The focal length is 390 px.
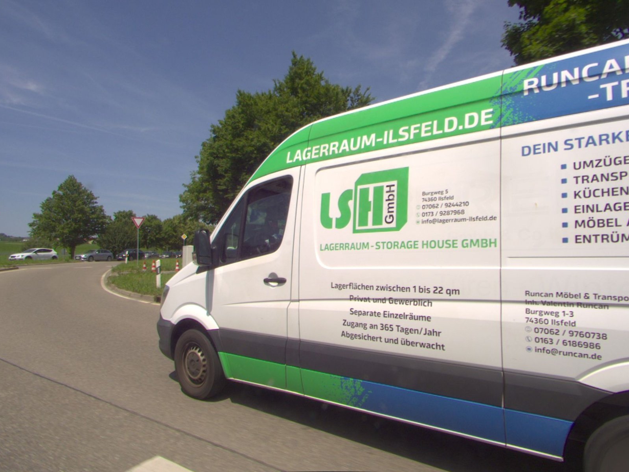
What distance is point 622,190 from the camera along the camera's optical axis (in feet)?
6.41

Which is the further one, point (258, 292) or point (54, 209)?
point (54, 209)

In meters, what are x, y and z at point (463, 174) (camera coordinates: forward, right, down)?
(2.47, 0.97, -0.38)

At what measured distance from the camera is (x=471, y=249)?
7.77ft

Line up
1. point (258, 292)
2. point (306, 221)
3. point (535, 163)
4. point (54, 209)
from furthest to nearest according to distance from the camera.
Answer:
point (54, 209)
point (258, 292)
point (306, 221)
point (535, 163)

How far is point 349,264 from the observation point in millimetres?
2852

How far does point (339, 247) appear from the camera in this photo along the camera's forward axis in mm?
2930

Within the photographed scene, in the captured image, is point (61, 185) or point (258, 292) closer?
point (258, 292)

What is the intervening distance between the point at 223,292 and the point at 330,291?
4.03 ft

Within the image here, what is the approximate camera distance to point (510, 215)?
88.4 inches

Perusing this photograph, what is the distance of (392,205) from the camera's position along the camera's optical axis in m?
2.71

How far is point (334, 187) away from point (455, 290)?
3.89 ft

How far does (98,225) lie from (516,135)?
2534 inches

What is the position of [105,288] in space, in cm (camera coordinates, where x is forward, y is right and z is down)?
(1555, -824, 198)

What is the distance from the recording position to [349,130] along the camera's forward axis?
3.04m

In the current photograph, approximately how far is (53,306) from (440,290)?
1113 cm

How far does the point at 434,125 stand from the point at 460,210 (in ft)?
1.96

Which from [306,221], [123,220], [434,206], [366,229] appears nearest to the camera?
[434,206]

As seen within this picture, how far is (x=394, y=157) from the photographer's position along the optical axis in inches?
109

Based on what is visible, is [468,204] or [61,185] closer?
[468,204]

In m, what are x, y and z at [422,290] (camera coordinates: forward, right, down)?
(2.48, 0.70, 0.34)

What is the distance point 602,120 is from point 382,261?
4.88 ft

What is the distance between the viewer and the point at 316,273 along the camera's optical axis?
119 inches
